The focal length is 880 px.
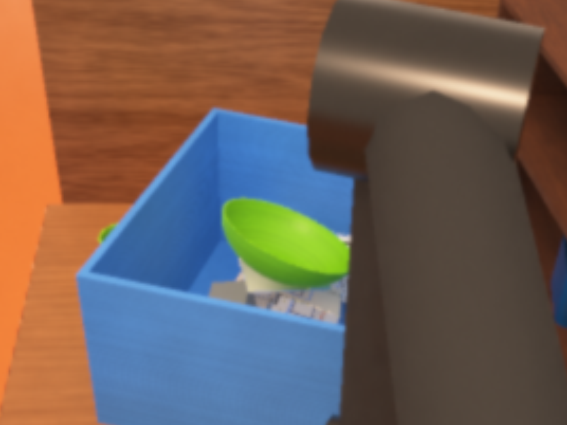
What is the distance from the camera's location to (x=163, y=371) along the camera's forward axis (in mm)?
982

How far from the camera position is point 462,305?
0.387 metres

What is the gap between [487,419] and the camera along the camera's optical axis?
1.149ft

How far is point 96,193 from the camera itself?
165.0 cm

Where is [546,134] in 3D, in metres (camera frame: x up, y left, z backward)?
(0.101, -0.335, -1.109)

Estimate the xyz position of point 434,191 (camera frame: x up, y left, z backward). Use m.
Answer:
(0.011, -0.074, -0.432)

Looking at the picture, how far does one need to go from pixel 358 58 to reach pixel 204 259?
0.855 m

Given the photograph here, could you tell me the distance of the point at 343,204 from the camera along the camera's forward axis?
127.0 cm

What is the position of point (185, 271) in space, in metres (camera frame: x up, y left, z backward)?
(-0.082, 0.134, -1.240)

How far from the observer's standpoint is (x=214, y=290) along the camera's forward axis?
3.556 ft

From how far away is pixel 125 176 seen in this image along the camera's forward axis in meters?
1.634

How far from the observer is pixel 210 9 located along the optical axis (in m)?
1.475

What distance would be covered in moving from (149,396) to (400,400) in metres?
0.666

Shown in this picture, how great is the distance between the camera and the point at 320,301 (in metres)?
1.118
